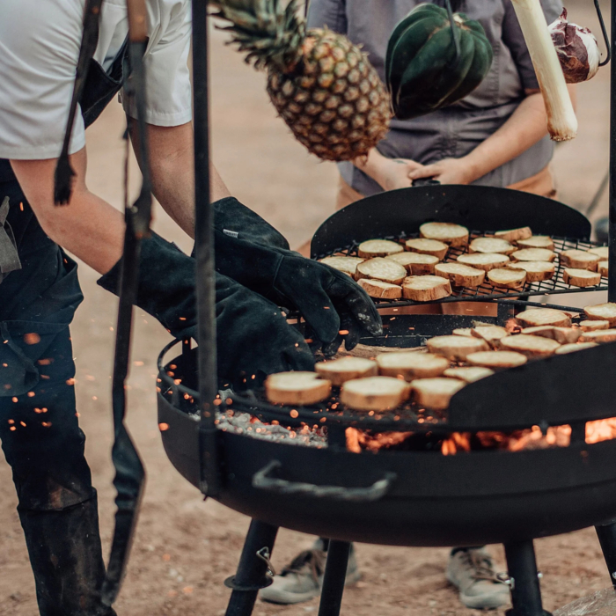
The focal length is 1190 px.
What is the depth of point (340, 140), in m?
1.686
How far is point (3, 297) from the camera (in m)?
1.924
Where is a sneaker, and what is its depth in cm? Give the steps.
Location: (305, 577)
Endpoints: (260, 597), (354, 555)
Span in the image = √((354 - 260)² + (597 - 555)²) = 103 px
Physical span ≈ 19.9 cm
Depth = focal length · physical span / span in the image = 1190 · 19.9 / 103 = 229.9 cm
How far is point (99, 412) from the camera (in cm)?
312.5
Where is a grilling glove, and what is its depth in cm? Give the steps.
Location: (235, 314)
Endpoints: (121, 260), (312, 369)
Span in the image = √((312 - 121)² + (369 - 260)²) = 220 px
Physical span ≈ 30.6 cm
Depth = focal length · physical span / span in the image = 1190 · 30.6 / 220 = 165.5 cm
